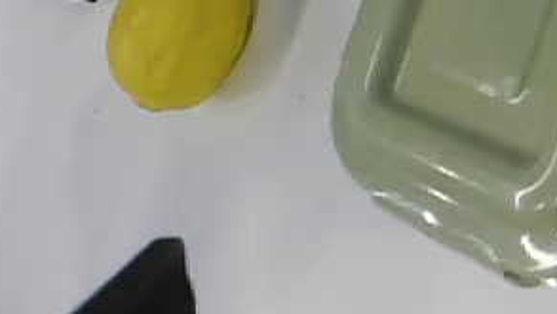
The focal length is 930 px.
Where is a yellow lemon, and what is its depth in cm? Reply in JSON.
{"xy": [181, 23], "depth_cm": 35.9}
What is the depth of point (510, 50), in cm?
21.9
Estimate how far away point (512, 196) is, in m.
0.211
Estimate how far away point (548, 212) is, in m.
0.205
